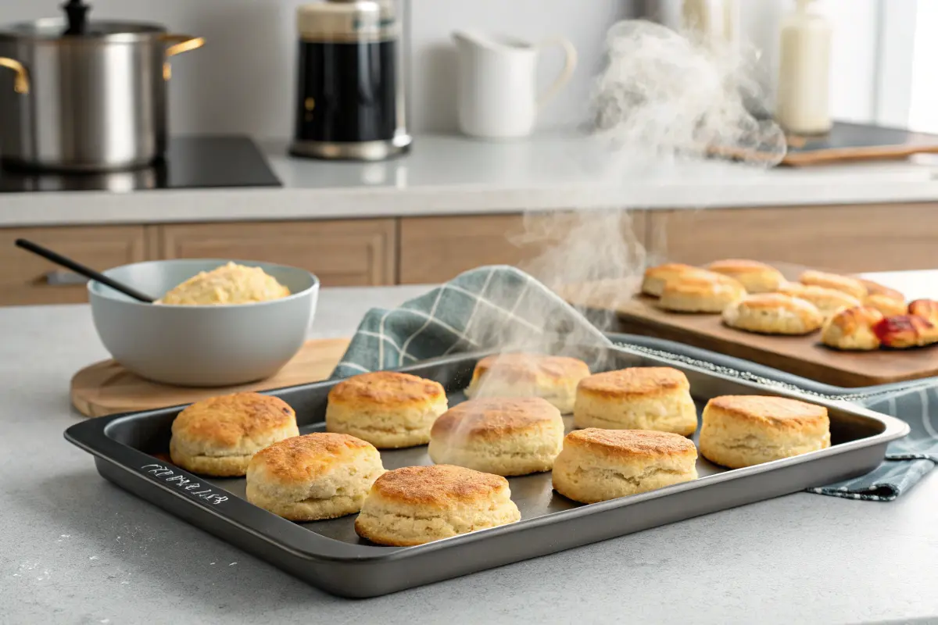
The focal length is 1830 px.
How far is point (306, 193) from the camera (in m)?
1.94
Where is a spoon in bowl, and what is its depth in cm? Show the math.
Pixel: (83, 270)
Opposite edges: (16, 240), (153, 301)
Span in pixels = √((153 - 16)² + (301 - 240)²) = 150 px
Actual span ≈ 9.8 cm
Distance = focal length · actual span / span in pixels = 1830 · 9.8 / 150 = 119.6 cm
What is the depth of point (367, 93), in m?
2.14
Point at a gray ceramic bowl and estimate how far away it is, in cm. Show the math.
Pixel: (201, 327)
Opposite edges: (95, 323), (308, 329)
Span in pixels = √((308 - 95)² + (329 - 323)²) = 213 px
Actual span ≈ 13.6 cm
Distance = focal length · actual span / span in pixels = 1830 · 13.6 / 213 = 116.8 cm
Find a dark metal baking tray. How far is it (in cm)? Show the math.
Pixel: (470, 550)
Opposite edges: (98, 471), (881, 460)
Span in pixels = √((881 - 98)² + (471 - 460)²) = 783 px
Actual span ≈ 40.7 cm
Distance = focal length · actual span / span in pixels = 1830 · 40.7 / 783 = 95.1 cm
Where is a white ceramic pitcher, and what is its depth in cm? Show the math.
Pixel: (503, 83)
Opposite edges: (459, 120), (561, 37)
Span in pixels = √((561 - 459)² + (120 - 37)²) = 132 px
Actual span ≈ 17.1 cm
Distance = focal length · actual span / span in pixels = 1830 · 17.1 / 132 = 237.1 cm
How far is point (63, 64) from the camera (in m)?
1.92
